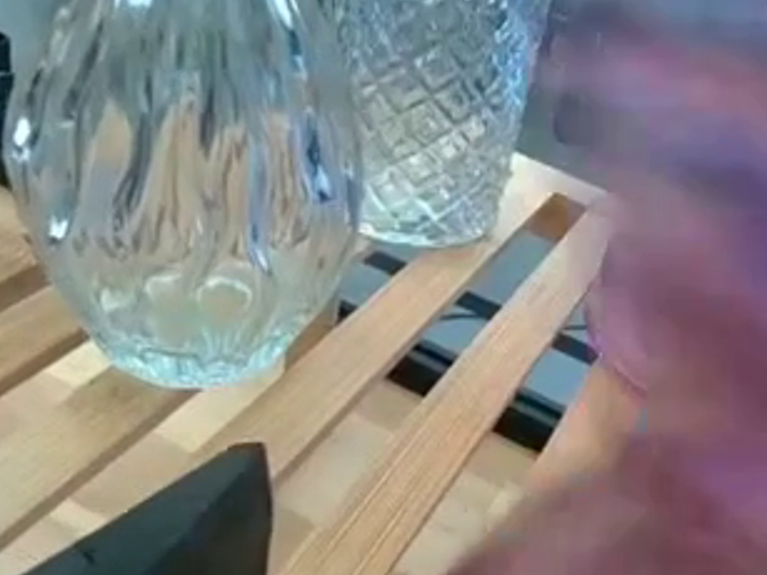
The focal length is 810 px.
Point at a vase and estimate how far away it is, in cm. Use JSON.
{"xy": [178, 126], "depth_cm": 12.2}
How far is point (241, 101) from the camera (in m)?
0.126
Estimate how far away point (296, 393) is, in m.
0.165
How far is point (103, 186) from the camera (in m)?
0.126
